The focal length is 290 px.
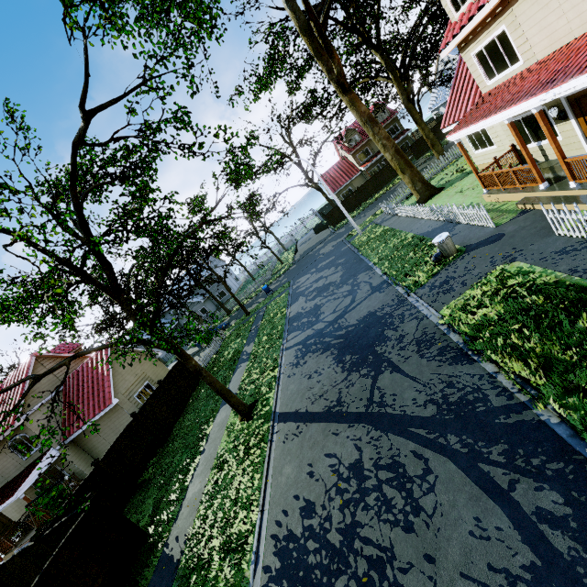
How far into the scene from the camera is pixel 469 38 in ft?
36.4

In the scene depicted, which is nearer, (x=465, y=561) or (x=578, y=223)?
(x=465, y=561)

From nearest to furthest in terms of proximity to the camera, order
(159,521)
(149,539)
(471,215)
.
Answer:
(149,539) → (159,521) → (471,215)

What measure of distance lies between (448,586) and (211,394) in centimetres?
1543

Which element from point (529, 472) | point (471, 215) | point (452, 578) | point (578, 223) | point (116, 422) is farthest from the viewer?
point (116, 422)

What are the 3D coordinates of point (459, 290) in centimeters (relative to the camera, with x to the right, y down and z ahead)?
(551, -11, 971)

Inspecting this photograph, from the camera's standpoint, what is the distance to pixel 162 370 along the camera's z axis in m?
25.4

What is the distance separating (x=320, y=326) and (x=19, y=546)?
23.5 metres

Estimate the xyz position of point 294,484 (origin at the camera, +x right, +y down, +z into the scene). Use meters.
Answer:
(0.04, 5.12, 7.86)

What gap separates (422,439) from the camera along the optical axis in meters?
6.40

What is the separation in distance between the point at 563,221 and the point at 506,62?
20.8ft

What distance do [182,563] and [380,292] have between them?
12.0m

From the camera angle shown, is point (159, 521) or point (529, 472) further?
point (159, 521)

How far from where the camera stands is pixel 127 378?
21922mm

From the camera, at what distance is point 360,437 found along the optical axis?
7.62 m

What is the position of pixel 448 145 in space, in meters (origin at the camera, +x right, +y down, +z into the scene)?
(17.39, -16.67, 33.03)

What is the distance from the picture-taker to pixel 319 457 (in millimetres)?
8047

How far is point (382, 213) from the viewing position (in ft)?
89.4

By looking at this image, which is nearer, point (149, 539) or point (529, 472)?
point (529, 472)

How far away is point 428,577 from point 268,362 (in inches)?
481

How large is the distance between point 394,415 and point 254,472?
4.93m

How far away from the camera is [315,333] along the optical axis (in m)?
15.2

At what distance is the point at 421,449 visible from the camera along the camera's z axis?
6227 millimetres
